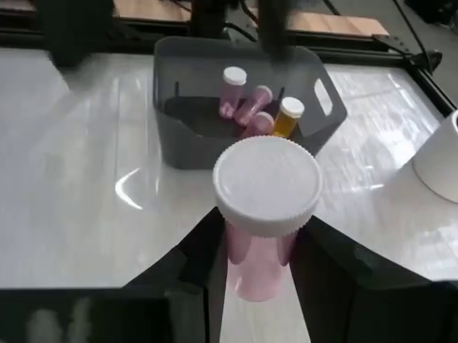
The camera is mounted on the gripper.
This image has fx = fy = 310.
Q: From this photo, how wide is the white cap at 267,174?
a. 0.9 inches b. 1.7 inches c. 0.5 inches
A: a
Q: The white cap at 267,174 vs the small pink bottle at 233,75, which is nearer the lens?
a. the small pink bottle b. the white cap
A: b
